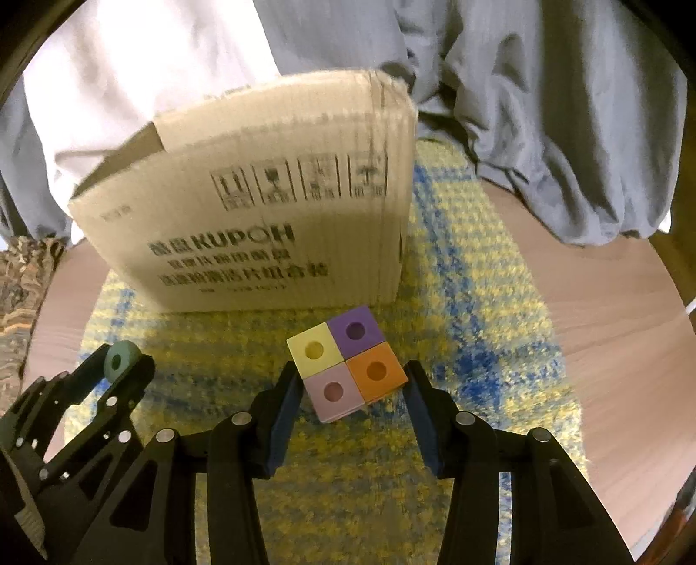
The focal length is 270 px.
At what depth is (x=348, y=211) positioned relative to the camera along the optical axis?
0.129m

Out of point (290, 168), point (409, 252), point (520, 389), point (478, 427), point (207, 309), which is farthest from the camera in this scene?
point (409, 252)

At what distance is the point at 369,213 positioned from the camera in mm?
130

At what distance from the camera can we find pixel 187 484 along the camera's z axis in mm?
52

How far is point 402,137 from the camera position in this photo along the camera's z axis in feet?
0.311

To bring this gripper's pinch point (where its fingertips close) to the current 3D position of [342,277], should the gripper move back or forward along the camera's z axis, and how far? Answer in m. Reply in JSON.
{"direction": "forward", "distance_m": 0.047}

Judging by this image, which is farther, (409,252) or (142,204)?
(409,252)

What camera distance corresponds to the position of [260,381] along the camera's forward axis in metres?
0.183

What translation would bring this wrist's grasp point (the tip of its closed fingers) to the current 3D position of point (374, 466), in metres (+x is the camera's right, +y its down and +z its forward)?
(0.013, 0.070, 0.018)

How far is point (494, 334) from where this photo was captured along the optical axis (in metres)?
0.192

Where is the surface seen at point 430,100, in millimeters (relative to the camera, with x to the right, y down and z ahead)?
(118, -298, 309)

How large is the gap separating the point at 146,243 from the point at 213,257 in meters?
0.051

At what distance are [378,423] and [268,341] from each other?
0.104m

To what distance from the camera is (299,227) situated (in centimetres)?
13.6

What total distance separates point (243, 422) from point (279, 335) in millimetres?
135

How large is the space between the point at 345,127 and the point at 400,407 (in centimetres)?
16.5

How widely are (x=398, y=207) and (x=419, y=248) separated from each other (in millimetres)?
126

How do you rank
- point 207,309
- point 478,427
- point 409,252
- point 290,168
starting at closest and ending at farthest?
point 478,427, point 290,168, point 207,309, point 409,252

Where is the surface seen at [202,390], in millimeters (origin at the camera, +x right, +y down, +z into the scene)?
(-118, 71, 179)

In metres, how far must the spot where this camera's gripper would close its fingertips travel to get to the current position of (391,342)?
0.072

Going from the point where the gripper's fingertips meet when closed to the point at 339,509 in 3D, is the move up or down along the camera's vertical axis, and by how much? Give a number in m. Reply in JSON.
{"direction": "down", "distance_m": 0.096}

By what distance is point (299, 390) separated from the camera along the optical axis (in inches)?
4.14

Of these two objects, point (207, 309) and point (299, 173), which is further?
point (207, 309)

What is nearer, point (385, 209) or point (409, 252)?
point (385, 209)

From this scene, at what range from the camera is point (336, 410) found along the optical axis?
0.327 feet

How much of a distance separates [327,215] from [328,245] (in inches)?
0.90

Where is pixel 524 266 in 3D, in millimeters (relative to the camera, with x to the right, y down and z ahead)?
(174, -33, 230)
